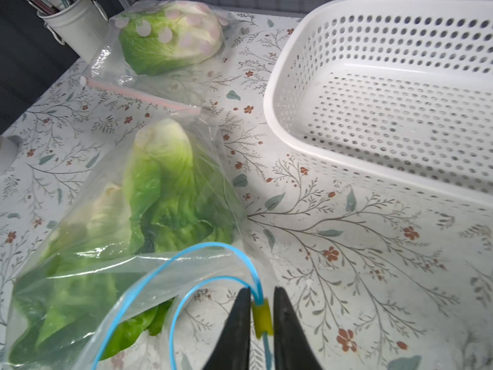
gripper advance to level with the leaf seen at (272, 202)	17.2 centimetres
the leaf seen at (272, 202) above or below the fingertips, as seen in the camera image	above
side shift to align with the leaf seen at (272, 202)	right by 0.9 centimetres
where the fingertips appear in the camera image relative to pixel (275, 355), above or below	above
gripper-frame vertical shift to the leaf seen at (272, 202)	down by 5.9 centimetres
